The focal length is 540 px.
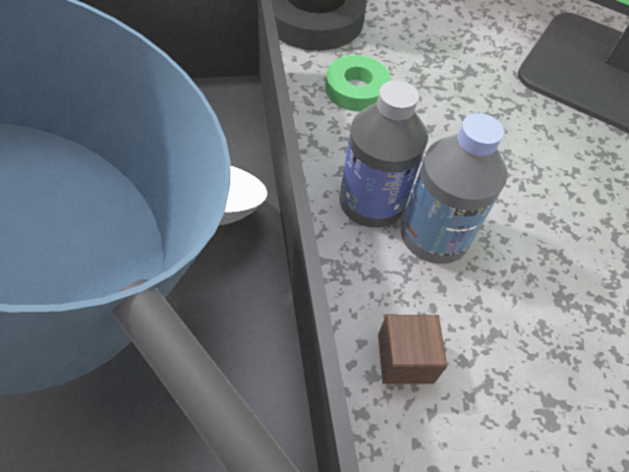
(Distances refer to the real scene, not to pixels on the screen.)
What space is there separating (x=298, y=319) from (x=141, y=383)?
12.8 centimetres

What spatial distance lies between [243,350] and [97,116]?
0.204 meters

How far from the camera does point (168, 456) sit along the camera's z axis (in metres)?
0.378

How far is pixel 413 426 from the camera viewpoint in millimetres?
403

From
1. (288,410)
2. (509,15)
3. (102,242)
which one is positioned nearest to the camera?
(102,242)

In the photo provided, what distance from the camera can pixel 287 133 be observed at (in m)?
0.397

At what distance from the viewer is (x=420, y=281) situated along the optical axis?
18.61 inches

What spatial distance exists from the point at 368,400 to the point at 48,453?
23.1 cm

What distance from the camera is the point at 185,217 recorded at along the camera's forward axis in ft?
1.151

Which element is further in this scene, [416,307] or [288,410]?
[416,307]

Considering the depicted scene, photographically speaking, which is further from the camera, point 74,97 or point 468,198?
point 468,198

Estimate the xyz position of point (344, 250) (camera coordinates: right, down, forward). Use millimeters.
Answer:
(27, 13, 486)

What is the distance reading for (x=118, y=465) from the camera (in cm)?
37.3

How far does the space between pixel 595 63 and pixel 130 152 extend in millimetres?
556

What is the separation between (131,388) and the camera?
402mm

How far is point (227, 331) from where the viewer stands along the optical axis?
43.2 centimetres

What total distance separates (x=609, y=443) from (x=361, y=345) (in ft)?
0.656

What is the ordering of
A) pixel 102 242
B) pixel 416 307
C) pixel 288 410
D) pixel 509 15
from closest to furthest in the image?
pixel 102 242, pixel 288 410, pixel 416 307, pixel 509 15

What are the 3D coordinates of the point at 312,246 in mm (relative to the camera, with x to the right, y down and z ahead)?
(-2, 7, 344)

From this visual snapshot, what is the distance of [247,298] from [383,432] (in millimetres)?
152

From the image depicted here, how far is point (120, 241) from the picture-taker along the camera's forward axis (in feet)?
1.215

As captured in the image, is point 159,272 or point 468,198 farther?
point 468,198

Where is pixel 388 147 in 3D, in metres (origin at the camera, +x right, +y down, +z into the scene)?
(0.058, -0.069, 0.421)
